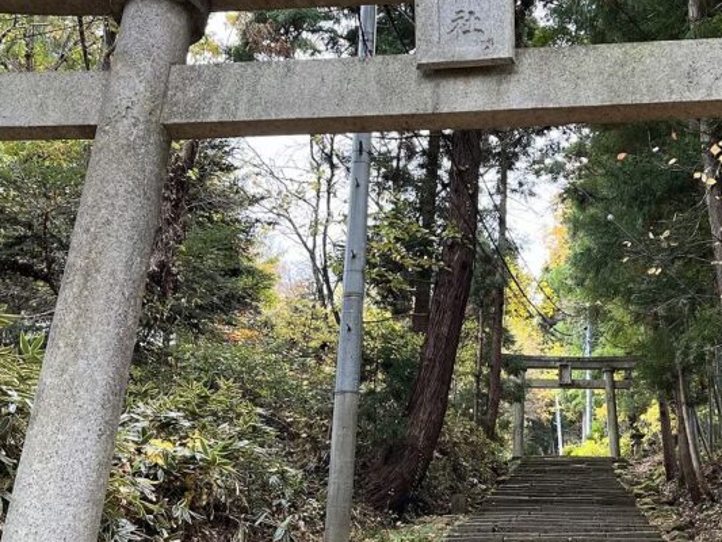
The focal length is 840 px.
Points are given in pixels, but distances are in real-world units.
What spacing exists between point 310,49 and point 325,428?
5672mm

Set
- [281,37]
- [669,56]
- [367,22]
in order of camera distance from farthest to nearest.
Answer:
[281,37] → [367,22] → [669,56]

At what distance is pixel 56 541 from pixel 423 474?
7926 millimetres

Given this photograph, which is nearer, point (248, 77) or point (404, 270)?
point (248, 77)

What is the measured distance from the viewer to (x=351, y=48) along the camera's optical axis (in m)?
12.5

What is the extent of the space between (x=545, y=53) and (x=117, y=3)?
83.4 inches

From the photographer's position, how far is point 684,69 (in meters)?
3.65

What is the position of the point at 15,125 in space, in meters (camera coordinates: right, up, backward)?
(-1.59, 0.66, -4.24)

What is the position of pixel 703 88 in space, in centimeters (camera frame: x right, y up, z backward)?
(150, 79, -361)

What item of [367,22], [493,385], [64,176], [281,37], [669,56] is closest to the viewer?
[669,56]

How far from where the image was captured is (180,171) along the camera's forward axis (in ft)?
30.2

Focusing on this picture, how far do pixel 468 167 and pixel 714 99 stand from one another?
814 cm

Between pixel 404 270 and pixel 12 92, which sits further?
pixel 404 270

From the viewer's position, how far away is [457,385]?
17.4 meters

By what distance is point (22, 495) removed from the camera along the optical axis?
3.43 metres

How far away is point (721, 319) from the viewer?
8.25 metres

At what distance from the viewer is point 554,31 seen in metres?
10.3

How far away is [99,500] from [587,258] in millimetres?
9474

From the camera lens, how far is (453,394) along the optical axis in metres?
16.9

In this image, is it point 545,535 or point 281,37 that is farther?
point 281,37

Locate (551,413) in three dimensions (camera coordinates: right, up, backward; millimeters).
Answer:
(8098, -6048, -34709)

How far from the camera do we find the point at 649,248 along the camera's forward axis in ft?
31.5

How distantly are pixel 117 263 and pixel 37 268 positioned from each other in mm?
6569
